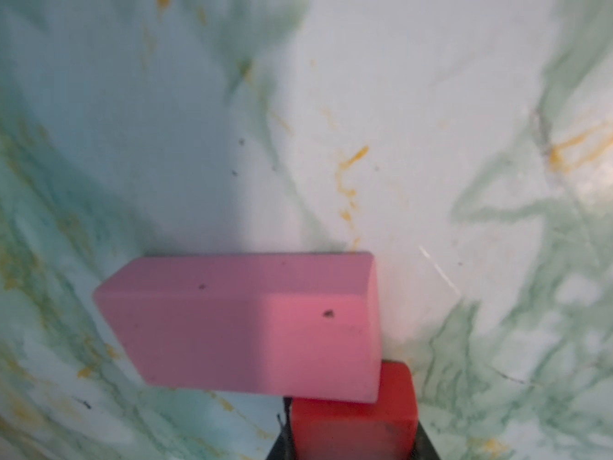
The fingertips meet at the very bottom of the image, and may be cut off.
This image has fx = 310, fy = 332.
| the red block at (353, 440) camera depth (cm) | 7.4 |
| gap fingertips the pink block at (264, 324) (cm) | 5.4 |
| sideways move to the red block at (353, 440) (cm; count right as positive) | +0.1 |
